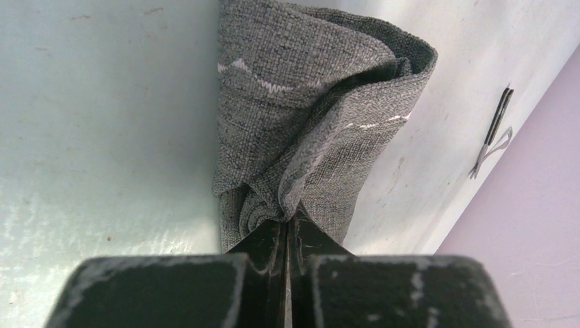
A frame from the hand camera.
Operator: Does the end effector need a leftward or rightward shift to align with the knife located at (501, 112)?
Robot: Right, I think.
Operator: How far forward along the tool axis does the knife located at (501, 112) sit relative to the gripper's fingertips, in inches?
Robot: Estimated 9.4 inches.
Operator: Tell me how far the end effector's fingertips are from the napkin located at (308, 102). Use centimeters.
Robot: About 6.5 centimeters from the napkin located at (308, 102).
